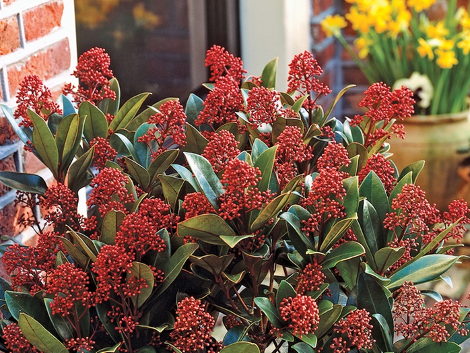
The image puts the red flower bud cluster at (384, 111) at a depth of 4.3 ft.
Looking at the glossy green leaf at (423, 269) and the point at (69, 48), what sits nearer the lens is the glossy green leaf at (423, 269).
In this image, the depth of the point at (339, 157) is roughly 4.1 ft.
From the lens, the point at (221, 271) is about 4.1 ft away.
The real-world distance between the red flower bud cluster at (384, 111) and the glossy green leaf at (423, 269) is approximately 0.7 ft.
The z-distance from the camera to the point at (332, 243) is 4.1 ft.
